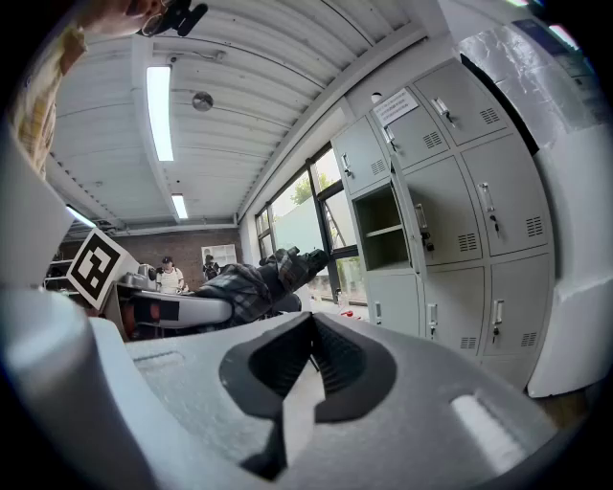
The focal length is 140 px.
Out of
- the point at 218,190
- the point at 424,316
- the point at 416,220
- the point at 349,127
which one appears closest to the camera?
the point at 416,220

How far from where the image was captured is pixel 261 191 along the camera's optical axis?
3117 millimetres

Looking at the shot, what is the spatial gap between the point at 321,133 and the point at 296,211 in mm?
1400

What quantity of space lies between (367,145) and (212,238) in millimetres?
4896

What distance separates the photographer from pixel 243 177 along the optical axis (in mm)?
2797

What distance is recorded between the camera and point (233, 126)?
5.064ft

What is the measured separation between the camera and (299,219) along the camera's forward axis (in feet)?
8.59

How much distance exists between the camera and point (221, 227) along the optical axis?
4.30 metres

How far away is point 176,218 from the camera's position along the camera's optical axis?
3352 millimetres

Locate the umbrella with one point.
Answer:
(253, 283)

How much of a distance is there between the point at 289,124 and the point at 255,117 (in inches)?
20.10

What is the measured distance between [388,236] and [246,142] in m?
2.37

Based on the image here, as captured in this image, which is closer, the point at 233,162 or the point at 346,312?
the point at 346,312

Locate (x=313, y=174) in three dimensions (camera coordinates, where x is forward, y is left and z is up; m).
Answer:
(2.152, -0.085, 1.076)

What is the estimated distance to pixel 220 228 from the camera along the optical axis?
4317mm

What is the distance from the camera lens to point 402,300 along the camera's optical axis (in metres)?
0.62

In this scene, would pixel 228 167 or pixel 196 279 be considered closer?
pixel 228 167

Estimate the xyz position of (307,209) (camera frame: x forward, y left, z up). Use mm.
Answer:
(2402, 5, 571)
